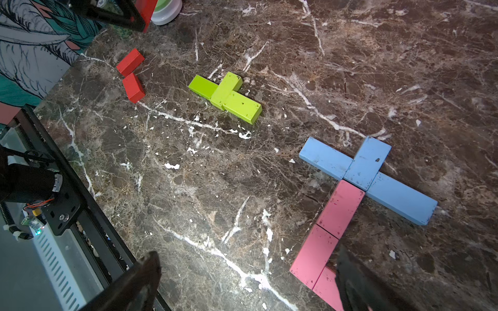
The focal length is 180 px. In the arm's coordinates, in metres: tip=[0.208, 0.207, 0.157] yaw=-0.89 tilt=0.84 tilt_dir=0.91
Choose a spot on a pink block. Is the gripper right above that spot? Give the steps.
Pink block: pixel (319, 245)
Going straight down, the gripper lands at: (275, 241)
Offset right in the image ~ 0.052 m
Offset up in the image ~ -0.001 m
Image right, in the arm's axes = (cos(yaw), sin(yaw)) = (cos(-0.89), sin(-0.89)) = (0.629, -0.777)
Image up, in the arm's axes = (-sin(yaw), cos(yaw)) = (0.777, 0.629)
Move = offset right * image right + offset up * image up = 0.052 * (0.629, -0.777) + (-0.001) * (0.777, 0.629) = (0.032, -0.041) m
New position = tip + move = (0.208, 0.207) + (0.032, -0.041) = (0.240, 0.166) m
Length of the move = sqrt(0.032**2 + (-0.041)**2) = 0.052 m
Lined up (within 0.02 m)? 0.052 >= 0.02, so no
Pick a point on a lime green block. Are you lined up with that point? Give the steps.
Lime green block: pixel (239, 105)
Going straight down, the gripper lands at: (275, 241)
Offset right in the image ~ -0.046 m
Offset up in the image ~ 0.191 m
Image right, in the arm's axes = (cos(yaw), sin(yaw)) = (cos(-0.89), sin(-0.89)) = (0.629, -0.777)
Image up, in the arm's axes = (-sin(yaw), cos(yaw)) = (0.777, 0.629)
Move = offset right * image right + offset up * image up = -0.046 * (0.629, -0.777) + 0.191 * (0.777, 0.629) = (0.119, 0.156) m
New position = tip + move = (0.208, 0.207) + (0.119, 0.156) = (0.327, 0.363) m
Length of the move = sqrt(0.119**2 + 0.156**2) = 0.196 m
Lined up (within 0.02 m)? 0.196 >= 0.02, so no
